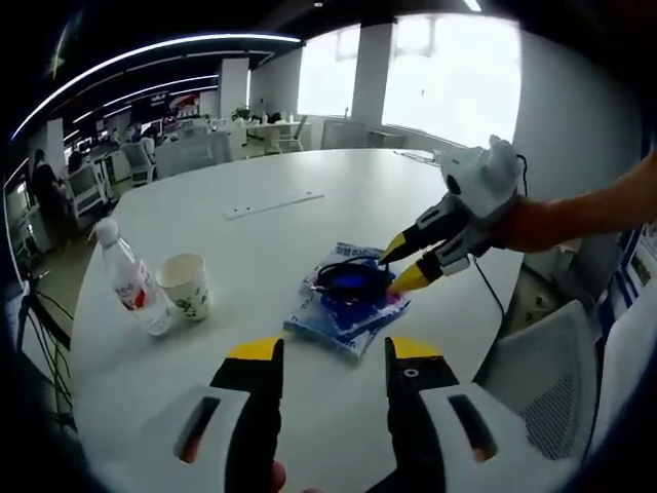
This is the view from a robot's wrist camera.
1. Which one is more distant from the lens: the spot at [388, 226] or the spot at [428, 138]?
the spot at [428, 138]
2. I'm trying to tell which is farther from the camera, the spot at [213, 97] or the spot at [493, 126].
the spot at [213, 97]
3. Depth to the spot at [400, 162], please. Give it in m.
1.22 meters
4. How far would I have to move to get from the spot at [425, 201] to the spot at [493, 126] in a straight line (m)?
1.99 meters
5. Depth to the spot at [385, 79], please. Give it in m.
2.30 meters
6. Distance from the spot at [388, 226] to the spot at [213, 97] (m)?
6.58 meters
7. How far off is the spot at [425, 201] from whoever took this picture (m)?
0.70 meters
